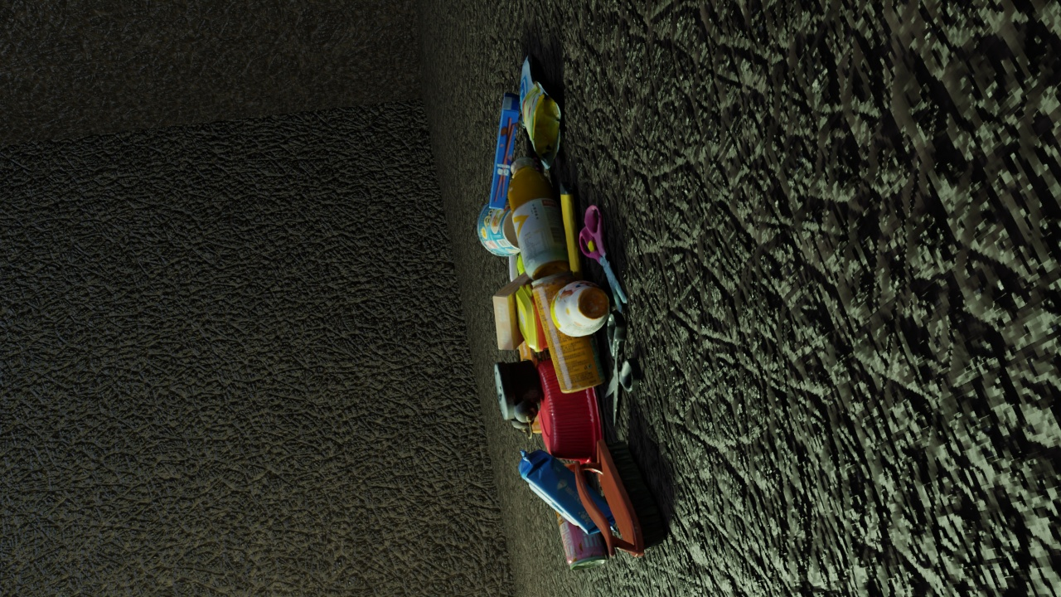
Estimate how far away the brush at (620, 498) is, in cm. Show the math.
Edges: (598, 441), (652, 545)
Real span parallel to the image plane ≈ 13.0 cm
Apparent span = sqrt((652 - 598)^2 + (545 - 441)^2) = 117 px
Focal length ≈ 760 px
Distance = focal length * real span / apparent span = 760 * 13.0 / 117 = 84.4 cm
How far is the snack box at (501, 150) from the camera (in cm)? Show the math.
Edges: (513, 94), (496, 208)
Real span parallel to the image plane ≈ 17.5 cm
Apparent span = sqrt((513 - 496)^2 + (208 - 94)^2) = 115 px
Distance = focal length * real span / apparent span = 760 * 17.5 / 115 = 115.7 cm
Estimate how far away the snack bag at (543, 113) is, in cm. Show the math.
Edges: (527, 57), (548, 169)
Real span parallel to the image plane ≈ 15.5 cm
Apparent span = sqrt((548 - 527)^2 + (169 - 57)^2) = 114 px
Distance = focal length * real span / apparent span = 760 * 15.5 / 114 = 103.3 cm
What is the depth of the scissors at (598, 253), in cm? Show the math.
Edges: (590, 205), (622, 311)
Real span parallel to the image plane ≈ 12.2 cm
Apparent span = sqrt((622 - 590)^2 + (311 - 205)^2) = 111 px
Distance = focal length * real span / apparent span = 760 * 12.2 / 111 = 83.5 cm
